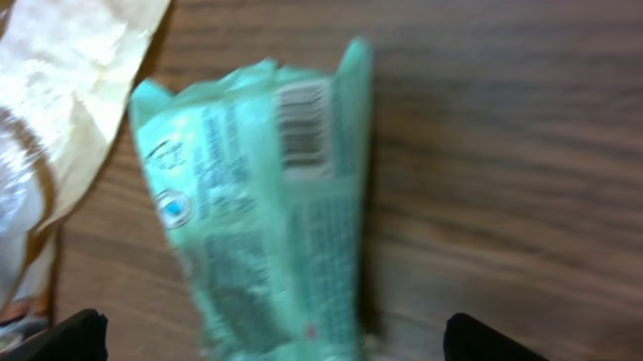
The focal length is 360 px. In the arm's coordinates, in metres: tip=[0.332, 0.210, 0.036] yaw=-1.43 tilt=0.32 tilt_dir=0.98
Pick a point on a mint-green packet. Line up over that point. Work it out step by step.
Mint-green packet: pixel (251, 142)
Where the gripper would land: (313, 264)
Error right in the image ~ -0.015 m
Error up in the image ~ 0.048 m
Image right, in the arm's axes = (cos(yaw), sin(yaw)) = (cos(-1.43), sin(-1.43)) = (0.140, -0.990)
Image up, in the arm's axes = (-sin(yaw), cos(yaw)) = (0.990, 0.140)
Move = error right * image right + error up * image up = -0.015 * (0.140, -0.990) + 0.048 * (0.990, 0.140) = (0.045, 0.022) m
Target = tip + move = (0.332, 0.210) + (0.045, 0.022) = (0.377, 0.232) m
Distance to move = sqrt(0.045**2 + 0.022**2) = 0.050 m
Lined up already (within 0.02 m)? 0.050 >= 0.02, so no
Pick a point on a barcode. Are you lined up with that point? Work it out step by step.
Barcode: pixel (303, 98)
Where the gripper would land: (313, 264)
Error right in the image ~ 0.000 m
Error up in the image ~ 0.061 m
Image right, in the arm's axes = (cos(yaw), sin(yaw)) = (cos(-1.43), sin(-1.43)) = (0.140, -0.990)
Image up, in the arm's axes = (-sin(yaw), cos(yaw)) = (0.990, 0.140)
Move = error right * image right + error up * image up = 0.000 * (0.140, -0.990) + 0.061 * (0.990, 0.140) = (0.060, 0.009) m
Target = tip + move = (0.332, 0.210) + (0.060, 0.009) = (0.392, 0.219) m
Distance to move = sqrt(0.060**2 + 0.009**2) = 0.061 m
Lined up (within 0.02 m)? 0.061 >= 0.02, so no
